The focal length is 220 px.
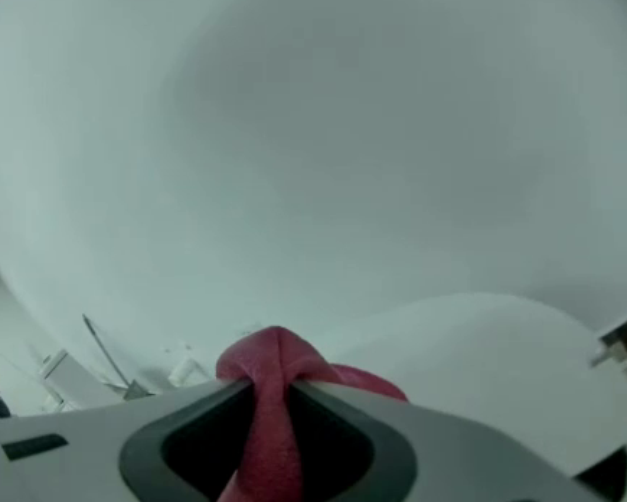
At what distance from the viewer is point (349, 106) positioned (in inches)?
9.28

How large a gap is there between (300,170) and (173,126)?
20.8cm

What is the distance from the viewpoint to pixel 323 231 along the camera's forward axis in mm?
314

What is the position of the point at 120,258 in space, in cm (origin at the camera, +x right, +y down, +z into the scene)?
(-48.6, 0.8, 41.9)

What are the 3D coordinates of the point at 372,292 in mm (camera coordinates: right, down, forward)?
(96, 64, 347)

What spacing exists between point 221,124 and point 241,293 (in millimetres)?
295

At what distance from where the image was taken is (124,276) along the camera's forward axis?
17.60 inches

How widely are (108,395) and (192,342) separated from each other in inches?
15.35

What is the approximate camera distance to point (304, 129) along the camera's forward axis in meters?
0.255

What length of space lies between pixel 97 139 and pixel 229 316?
1.546ft

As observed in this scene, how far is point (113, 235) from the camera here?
0.387 metres

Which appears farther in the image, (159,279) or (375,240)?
(159,279)

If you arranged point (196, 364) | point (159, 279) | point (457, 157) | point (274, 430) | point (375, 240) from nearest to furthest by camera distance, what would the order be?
1. point (274, 430)
2. point (457, 157)
3. point (375, 240)
4. point (159, 279)
5. point (196, 364)

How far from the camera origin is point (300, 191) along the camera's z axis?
29.2cm

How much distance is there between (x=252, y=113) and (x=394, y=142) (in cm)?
17.5

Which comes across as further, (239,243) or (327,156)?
(239,243)

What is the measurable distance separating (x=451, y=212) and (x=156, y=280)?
590 millimetres

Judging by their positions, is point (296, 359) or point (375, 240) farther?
point (375, 240)

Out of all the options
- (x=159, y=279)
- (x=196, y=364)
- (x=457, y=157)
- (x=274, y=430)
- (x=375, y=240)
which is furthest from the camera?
(x=196, y=364)

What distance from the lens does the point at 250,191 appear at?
302 millimetres

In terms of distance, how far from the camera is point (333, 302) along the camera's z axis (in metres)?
0.369

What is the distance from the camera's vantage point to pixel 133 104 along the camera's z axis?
248 mm

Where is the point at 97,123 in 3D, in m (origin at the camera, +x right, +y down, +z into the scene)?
(-0.390, -0.263, 0.261)
